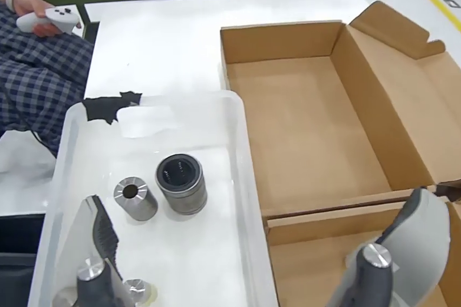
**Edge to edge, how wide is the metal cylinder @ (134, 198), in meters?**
about 0.037 m

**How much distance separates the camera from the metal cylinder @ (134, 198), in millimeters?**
about 291 mm

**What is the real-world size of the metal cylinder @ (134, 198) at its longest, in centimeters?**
about 5.9 cm

